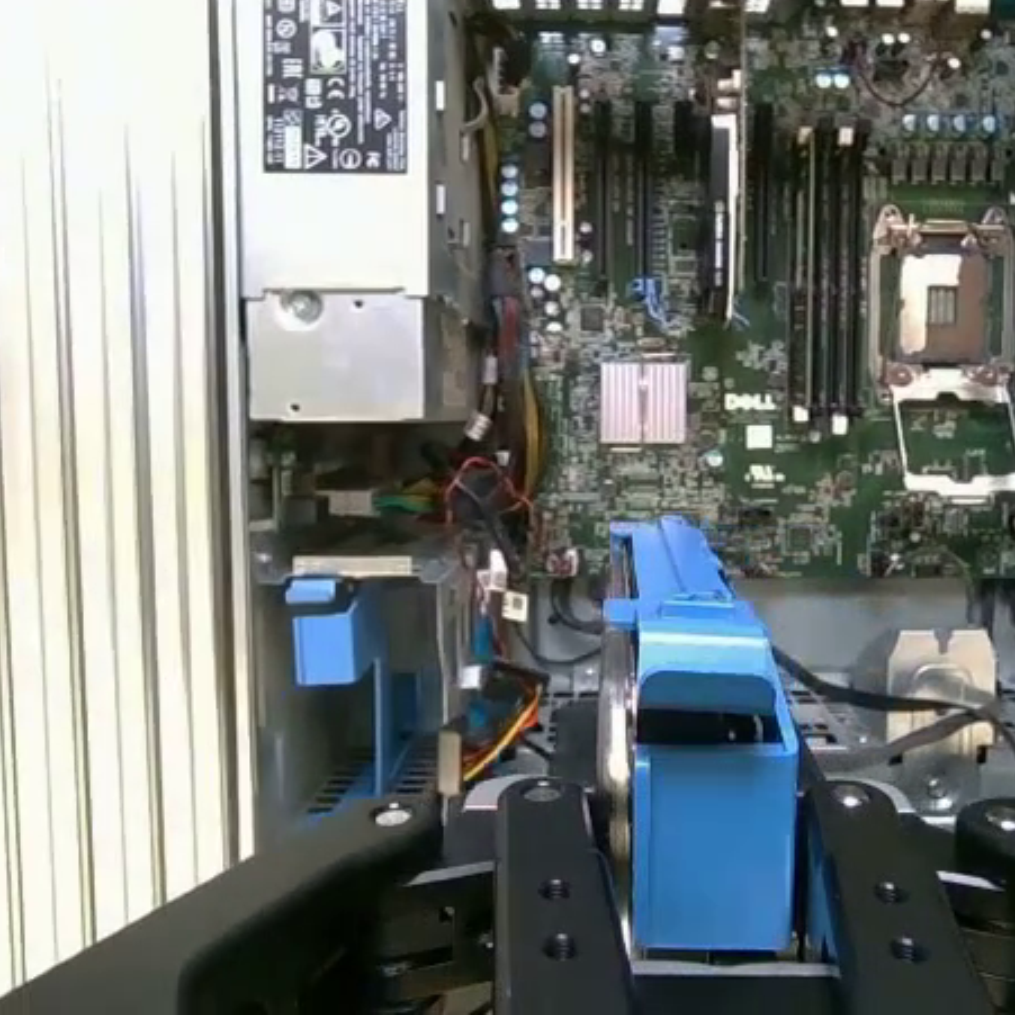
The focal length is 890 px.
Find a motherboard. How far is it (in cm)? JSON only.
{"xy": [813, 239], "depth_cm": 45.7}
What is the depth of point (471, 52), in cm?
40.1
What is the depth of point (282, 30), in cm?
30.6
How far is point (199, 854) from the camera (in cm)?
49.9
